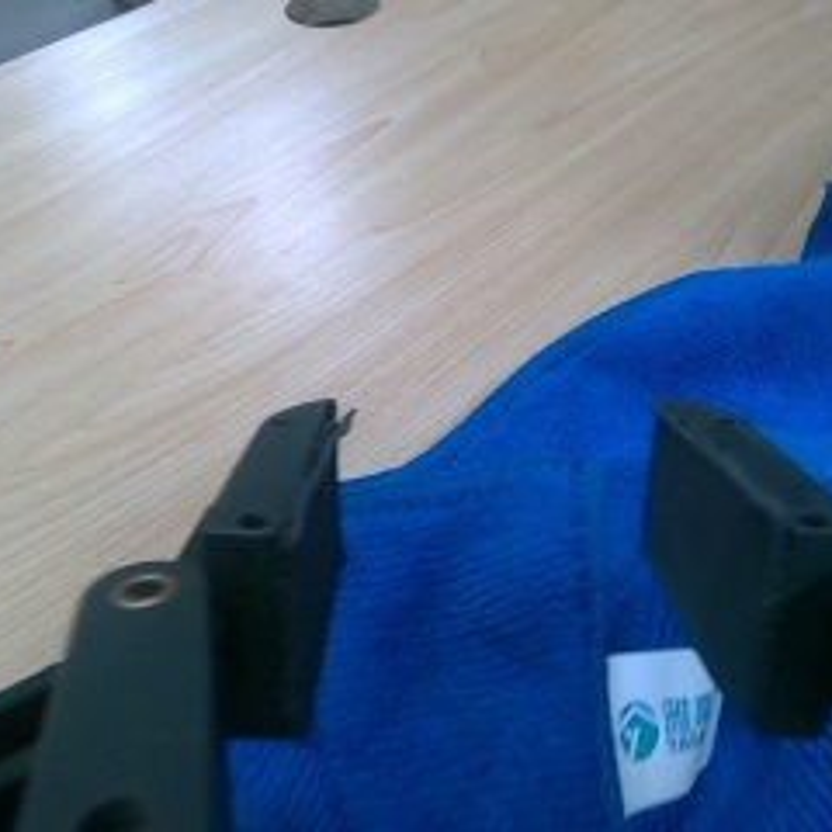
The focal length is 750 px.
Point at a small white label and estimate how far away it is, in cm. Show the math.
Position in the image: (663, 691)
Edges: (616, 735), (716, 726)
Span in the image = sqrt((716 - 616)**2 + (735 - 726)**2) = 100 px
Actual span ~ 2.0 cm
Depth = focal length * actual span / span in the image = 750 * 2.0 / 100 = 15.0 cm
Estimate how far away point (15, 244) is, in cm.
27.3
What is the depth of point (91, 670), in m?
0.06
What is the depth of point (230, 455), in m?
0.21
